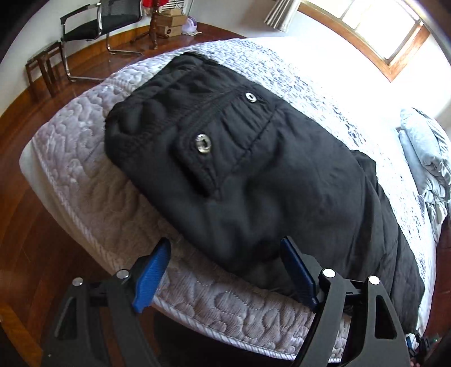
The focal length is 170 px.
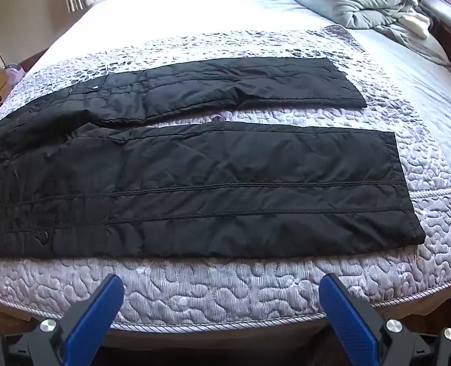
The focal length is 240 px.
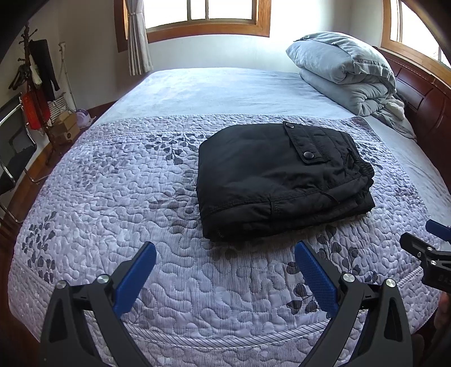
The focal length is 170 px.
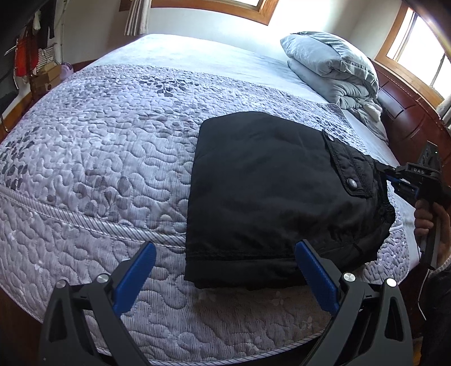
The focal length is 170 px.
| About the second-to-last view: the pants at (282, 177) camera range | 25cm. |
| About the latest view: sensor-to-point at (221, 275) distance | 12cm. |
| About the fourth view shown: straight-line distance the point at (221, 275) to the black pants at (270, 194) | 8cm. |
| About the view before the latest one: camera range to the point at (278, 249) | 25cm. |
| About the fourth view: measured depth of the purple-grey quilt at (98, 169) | 19cm. |
